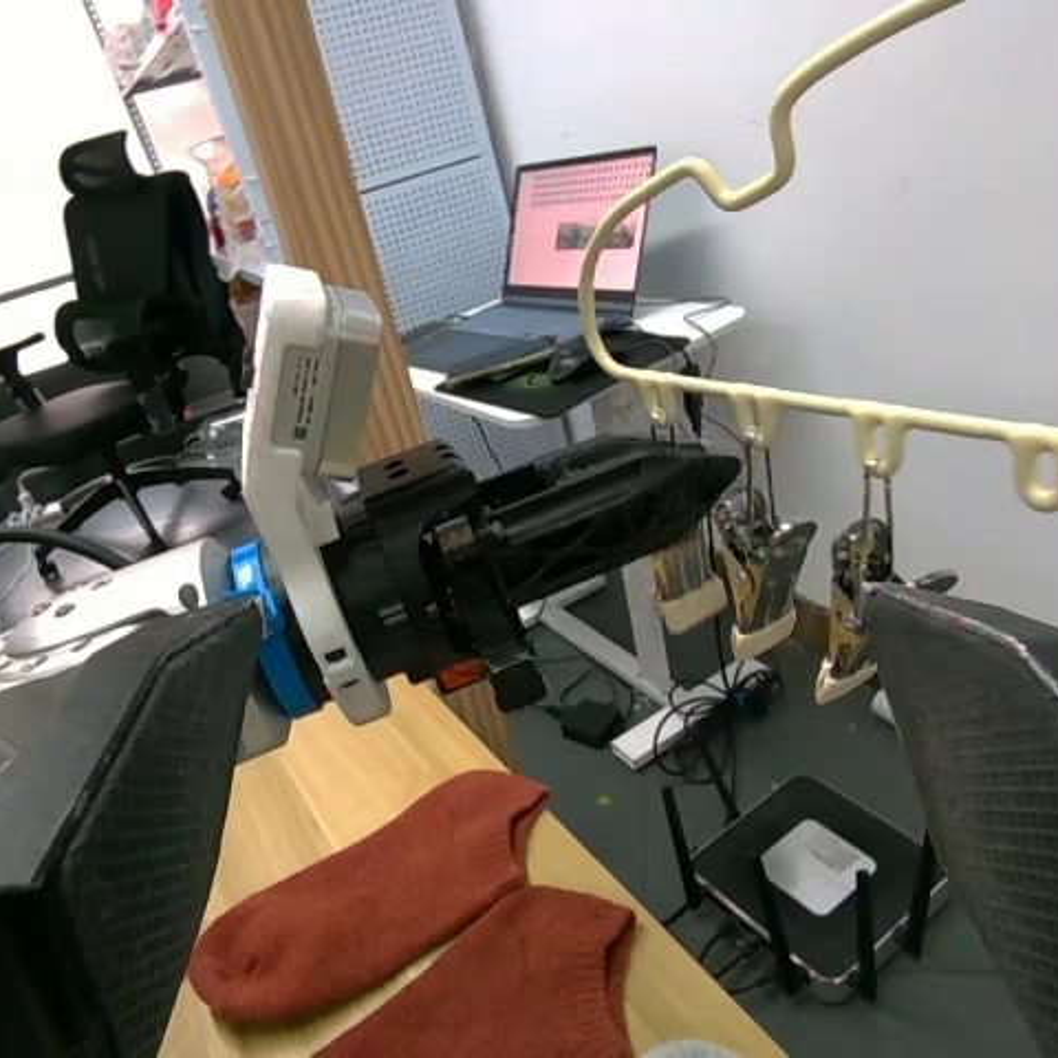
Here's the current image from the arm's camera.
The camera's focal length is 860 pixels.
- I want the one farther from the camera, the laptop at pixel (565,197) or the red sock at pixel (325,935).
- The laptop.
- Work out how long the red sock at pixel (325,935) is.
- Around 18.3 cm.
